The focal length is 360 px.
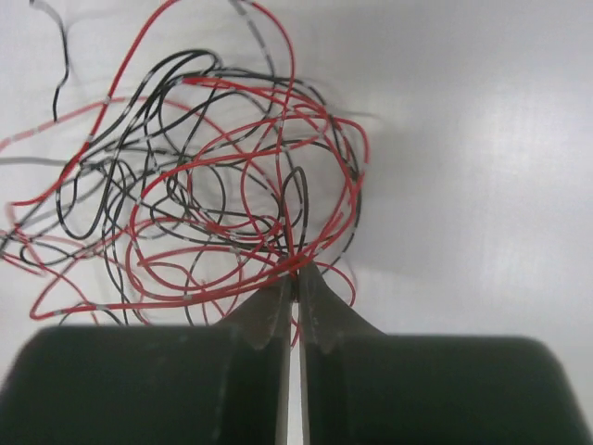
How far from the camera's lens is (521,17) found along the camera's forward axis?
12.7 centimetres

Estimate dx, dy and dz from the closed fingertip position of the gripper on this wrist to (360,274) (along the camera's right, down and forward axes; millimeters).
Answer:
(32, 5, 25)

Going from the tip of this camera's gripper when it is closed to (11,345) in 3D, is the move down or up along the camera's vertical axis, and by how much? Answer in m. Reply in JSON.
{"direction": "down", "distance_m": 0.074}

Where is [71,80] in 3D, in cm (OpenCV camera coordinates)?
(-12.1, -7.9, 19.2)

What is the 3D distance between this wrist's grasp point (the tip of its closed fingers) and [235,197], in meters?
0.057

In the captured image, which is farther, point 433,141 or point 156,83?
point 156,83

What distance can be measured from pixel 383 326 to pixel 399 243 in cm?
4.5

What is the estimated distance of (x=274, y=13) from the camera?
15.2 centimetres

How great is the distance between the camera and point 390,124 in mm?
151

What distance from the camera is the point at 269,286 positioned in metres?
0.108

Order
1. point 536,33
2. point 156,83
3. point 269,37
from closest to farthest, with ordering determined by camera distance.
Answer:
point 536,33
point 269,37
point 156,83

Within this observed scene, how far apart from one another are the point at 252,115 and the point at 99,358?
0.151m

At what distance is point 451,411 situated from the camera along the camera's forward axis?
0.029 m

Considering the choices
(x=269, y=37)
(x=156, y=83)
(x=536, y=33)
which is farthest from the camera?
(x=156, y=83)

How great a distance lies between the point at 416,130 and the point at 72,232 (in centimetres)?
20.9

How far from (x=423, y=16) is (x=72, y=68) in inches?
6.91

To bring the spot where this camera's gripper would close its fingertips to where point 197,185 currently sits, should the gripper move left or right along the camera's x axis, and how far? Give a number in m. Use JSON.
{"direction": "left", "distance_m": 0.051}

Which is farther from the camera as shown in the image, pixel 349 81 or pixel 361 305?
pixel 361 305

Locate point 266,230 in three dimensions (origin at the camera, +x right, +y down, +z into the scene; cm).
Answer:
(-1.6, 0.2, 18.4)

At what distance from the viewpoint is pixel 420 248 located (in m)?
0.162

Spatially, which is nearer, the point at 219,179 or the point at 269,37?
the point at 269,37

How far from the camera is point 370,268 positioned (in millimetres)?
172

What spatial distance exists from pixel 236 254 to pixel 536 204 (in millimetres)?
140

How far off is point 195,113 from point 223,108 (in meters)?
0.016

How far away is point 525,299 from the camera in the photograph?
15.5 centimetres

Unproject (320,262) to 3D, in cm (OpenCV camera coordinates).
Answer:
(1.1, 1.7, 17.9)

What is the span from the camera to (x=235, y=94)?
168mm
